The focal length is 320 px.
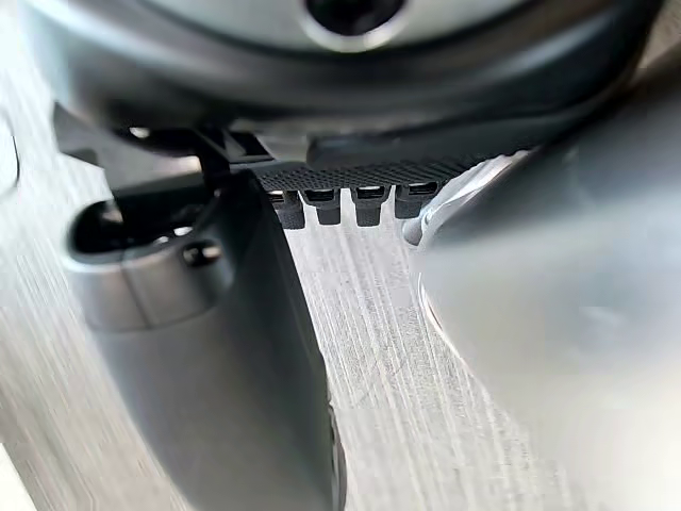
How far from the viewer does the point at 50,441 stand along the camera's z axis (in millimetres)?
959

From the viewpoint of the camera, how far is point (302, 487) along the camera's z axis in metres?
0.070

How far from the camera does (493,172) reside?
0.093 m

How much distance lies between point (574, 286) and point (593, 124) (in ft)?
0.132

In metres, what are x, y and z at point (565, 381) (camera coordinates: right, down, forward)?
(0.069, 0.038, 0.102)

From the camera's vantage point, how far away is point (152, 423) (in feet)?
0.177

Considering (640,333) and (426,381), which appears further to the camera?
(426,381)

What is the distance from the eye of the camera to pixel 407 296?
589 millimetres

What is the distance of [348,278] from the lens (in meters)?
0.605

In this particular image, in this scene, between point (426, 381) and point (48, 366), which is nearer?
point (426, 381)

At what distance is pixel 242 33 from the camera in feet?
0.128

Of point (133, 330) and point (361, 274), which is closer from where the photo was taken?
point (133, 330)

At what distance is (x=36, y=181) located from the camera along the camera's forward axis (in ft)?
2.653

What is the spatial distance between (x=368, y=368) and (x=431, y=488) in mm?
284

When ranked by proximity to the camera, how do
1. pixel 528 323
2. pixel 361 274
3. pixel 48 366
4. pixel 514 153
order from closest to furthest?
1. pixel 514 153
2. pixel 528 323
3. pixel 361 274
4. pixel 48 366

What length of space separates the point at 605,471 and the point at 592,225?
11.2 centimetres

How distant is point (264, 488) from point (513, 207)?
80mm

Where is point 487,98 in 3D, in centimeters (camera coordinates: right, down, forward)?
(2.1, -2.5, 4.9)

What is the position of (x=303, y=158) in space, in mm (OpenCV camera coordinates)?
(-9, -21, 64)

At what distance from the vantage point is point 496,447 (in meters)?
0.612

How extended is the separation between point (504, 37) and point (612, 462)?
0.484 ft

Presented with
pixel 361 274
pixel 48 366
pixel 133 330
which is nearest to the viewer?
pixel 133 330

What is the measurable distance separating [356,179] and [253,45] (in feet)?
0.142
